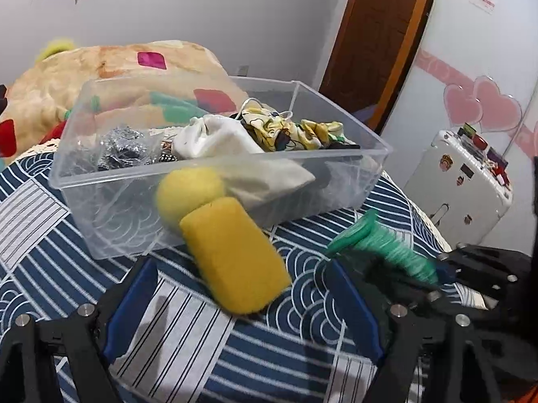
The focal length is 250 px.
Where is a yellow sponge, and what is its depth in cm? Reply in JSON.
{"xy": [243, 270], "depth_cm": 12.4}
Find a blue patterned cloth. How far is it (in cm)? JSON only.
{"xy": [277, 381], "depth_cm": 11.3}
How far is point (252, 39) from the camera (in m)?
1.564
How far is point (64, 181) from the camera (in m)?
0.095
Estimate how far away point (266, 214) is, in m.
0.184
